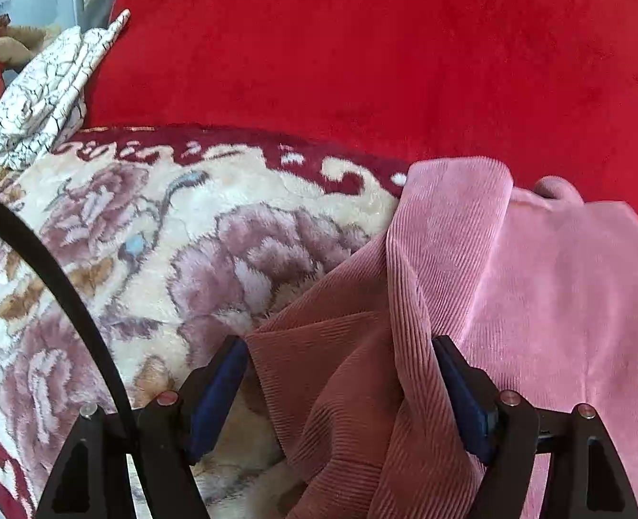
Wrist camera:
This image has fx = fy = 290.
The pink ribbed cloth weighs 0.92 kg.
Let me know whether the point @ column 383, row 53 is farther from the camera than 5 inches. yes
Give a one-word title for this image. Fabrics
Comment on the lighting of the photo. Bright and fairly even
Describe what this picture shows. Two black gripper fingers with blue pads are at a pink ribbed cloth lying on a floral fabric, with a plain red fabric behind and a white cloth with dark lines at the upper left.
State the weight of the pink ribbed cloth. 0.92 kg
